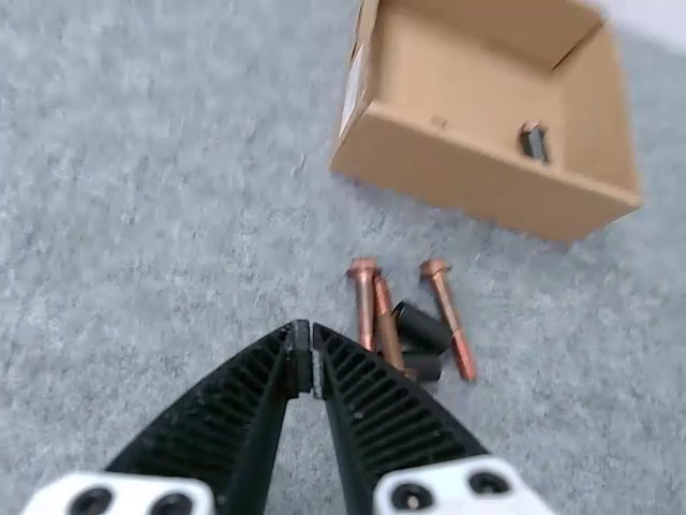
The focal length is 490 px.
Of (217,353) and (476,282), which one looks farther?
(476,282)

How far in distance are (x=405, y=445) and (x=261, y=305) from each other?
0.643 ft

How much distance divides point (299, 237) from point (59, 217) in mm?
134

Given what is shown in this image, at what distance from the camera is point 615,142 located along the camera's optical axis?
0.318m

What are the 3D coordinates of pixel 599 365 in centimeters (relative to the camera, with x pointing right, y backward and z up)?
(17.3, -31.5, -7.3)

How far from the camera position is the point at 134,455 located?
0.085 m

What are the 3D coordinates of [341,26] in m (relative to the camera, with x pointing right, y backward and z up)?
(0.008, -0.385, 0.178)

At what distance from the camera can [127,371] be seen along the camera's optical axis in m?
0.245

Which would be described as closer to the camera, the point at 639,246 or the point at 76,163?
the point at 76,163

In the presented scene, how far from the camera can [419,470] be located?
7.9cm

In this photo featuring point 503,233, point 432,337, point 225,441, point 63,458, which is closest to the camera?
point 225,441

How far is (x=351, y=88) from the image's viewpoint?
314mm

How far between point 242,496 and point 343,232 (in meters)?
0.233

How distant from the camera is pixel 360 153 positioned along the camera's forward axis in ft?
0.986

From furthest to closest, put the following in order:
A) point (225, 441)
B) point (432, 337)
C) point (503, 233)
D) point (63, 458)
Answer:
point (503, 233) > point (432, 337) > point (63, 458) > point (225, 441)

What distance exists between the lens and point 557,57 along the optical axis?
0.410 meters

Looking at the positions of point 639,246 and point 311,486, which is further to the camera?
point 639,246

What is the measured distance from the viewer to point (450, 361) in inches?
11.37

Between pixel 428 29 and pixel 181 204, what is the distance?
250 millimetres

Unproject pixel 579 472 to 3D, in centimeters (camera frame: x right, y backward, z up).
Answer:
(14.1, -27.9, -12.6)

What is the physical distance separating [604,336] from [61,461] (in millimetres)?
324

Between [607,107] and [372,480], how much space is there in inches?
13.58

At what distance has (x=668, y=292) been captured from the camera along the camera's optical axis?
360 mm
